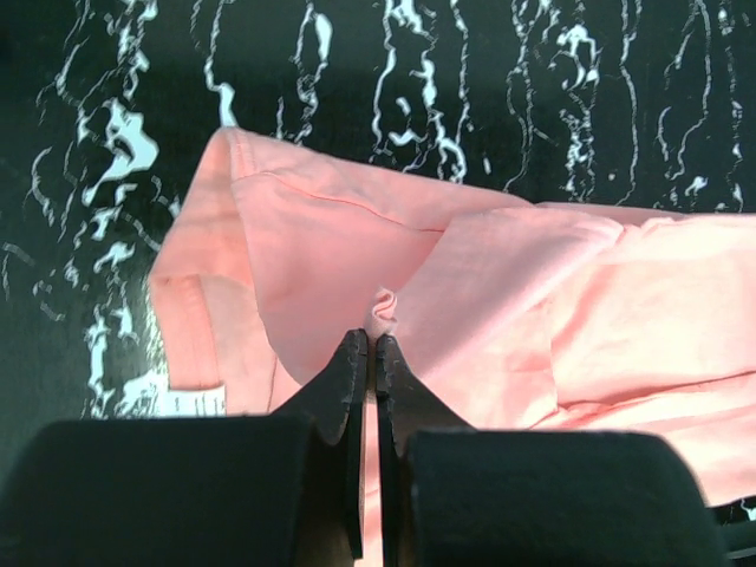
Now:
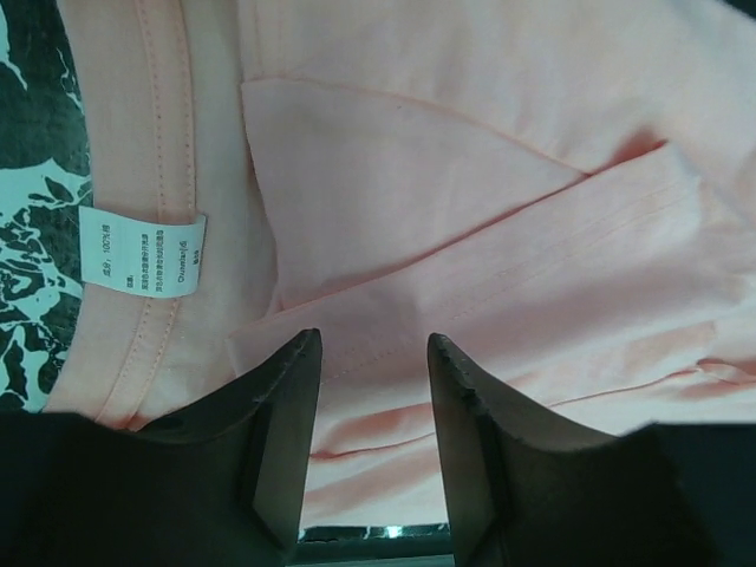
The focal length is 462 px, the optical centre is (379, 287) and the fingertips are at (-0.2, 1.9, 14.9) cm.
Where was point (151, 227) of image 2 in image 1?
[199, 394]
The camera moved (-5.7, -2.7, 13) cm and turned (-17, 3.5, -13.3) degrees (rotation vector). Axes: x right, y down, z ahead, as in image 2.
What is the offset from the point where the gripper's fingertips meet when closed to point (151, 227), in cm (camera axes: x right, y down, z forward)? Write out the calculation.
In image 1: (199, 394)
Lens distortion: small, but the point shifts too little to triangulate reliably
Estimated depth ≈ 13.5 cm
Right of the camera = (x - centre x) × depth / focal length = (151 - 379) × 13.5 / 462 = -6.7 cm
Down from the camera = (y - centre y) × depth / focal length = (227 - 287) × 13.5 / 462 = -1.8 cm
Offset = (right, down, depth) - fingertips = (-6.7, -1.8, 13.5) - (-0.2, 1.9, 14.9) = (-6.5, -3.7, -1.4) cm
Between the fingers? no
